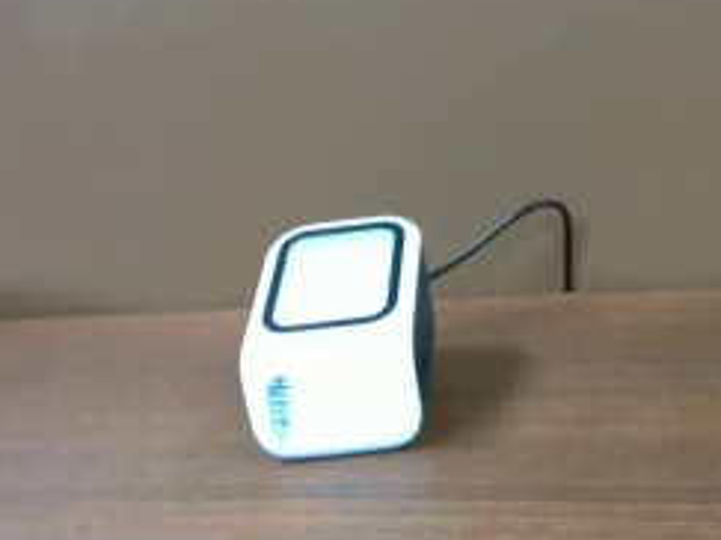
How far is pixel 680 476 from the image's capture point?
0.421 meters

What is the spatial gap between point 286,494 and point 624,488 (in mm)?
168

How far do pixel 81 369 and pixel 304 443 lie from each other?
9.43 inches

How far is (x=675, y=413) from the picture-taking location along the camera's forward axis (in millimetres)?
471

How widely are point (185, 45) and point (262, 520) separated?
0.333 m

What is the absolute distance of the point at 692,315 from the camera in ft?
1.854

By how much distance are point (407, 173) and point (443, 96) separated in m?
0.060

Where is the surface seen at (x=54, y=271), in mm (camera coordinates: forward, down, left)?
(788, 3, 220)

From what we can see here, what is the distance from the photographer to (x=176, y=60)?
2.213 ft

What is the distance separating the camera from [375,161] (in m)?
0.652

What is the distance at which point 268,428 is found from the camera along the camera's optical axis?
1.677ft

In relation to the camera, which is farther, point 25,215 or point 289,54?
point 25,215

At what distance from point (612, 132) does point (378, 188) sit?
163mm

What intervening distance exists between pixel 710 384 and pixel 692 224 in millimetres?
138

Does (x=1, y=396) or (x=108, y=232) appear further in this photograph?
(x=108, y=232)

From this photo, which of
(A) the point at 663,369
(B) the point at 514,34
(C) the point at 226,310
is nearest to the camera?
(A) the point at 663,369

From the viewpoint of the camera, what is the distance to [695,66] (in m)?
0.549

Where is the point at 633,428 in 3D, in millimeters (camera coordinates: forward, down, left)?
(465, 80, -136)

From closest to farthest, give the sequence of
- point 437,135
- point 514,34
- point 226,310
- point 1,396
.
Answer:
point 514,34, point 437,135, point 1,396, point 226,310

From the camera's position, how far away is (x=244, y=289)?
2.406 feet

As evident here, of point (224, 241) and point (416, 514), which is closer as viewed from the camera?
point (416, 514)

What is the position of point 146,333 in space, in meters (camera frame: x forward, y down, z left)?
(0.732, 0.046, 0.145)

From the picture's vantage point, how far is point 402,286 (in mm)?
518
